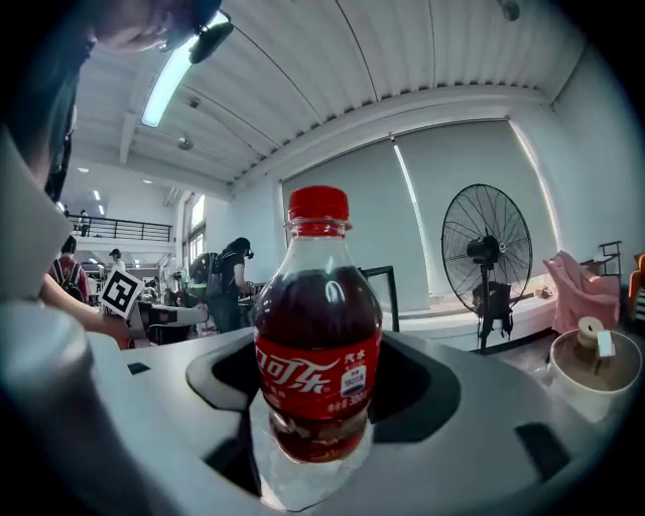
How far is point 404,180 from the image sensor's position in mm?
1516

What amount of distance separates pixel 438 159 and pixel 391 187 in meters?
0.677

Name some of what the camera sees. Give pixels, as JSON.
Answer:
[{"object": "cola bottle", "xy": [316, 343]}, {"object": "fan", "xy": [487, 263]}]

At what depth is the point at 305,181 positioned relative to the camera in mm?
2149

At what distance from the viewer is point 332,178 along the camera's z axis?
1.947m

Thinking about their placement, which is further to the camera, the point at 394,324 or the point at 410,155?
the point at 410,155

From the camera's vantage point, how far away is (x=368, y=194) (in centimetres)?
171.7

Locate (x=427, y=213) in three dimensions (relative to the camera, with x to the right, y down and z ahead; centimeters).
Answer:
(112.9, -45.4, 140.9)

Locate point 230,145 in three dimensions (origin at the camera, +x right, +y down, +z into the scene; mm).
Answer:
(-1348, -1601, 1721)

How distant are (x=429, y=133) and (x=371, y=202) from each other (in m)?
1.196

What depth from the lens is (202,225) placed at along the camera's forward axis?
396.0 cm

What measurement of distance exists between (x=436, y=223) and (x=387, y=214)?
54.8 centimetres

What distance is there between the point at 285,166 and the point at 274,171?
0.745 ft

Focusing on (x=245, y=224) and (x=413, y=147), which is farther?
(x=245, y=224)

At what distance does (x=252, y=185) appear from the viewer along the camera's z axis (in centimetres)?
244.5

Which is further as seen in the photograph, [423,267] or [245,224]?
[245,224]

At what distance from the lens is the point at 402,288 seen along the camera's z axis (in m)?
1.525

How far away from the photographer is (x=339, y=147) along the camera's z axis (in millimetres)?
1783
